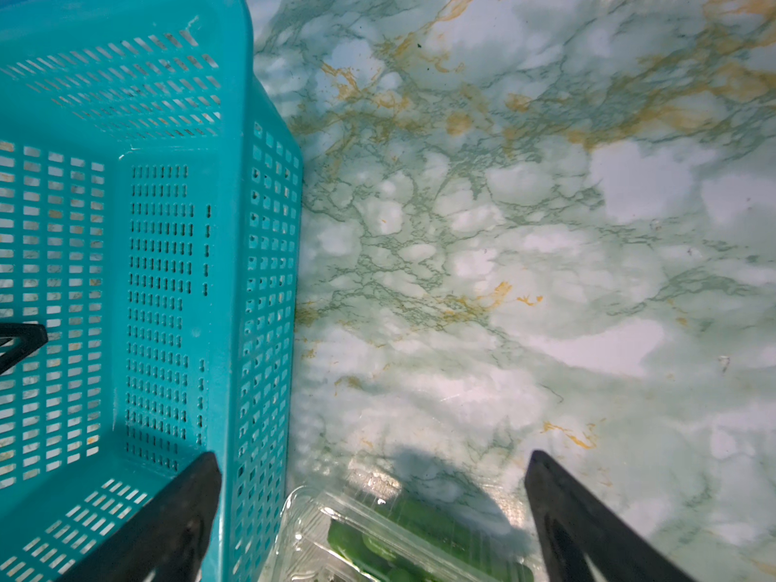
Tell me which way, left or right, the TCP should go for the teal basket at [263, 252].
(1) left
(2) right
1
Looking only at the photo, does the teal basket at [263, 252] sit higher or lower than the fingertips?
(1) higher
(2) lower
1
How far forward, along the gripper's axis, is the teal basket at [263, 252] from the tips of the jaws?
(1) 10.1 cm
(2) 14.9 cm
1
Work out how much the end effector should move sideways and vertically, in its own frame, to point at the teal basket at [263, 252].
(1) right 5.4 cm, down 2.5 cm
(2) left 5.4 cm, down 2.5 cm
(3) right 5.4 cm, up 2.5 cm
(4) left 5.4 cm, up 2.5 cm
4
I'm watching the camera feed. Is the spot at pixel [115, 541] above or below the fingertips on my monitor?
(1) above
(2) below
2
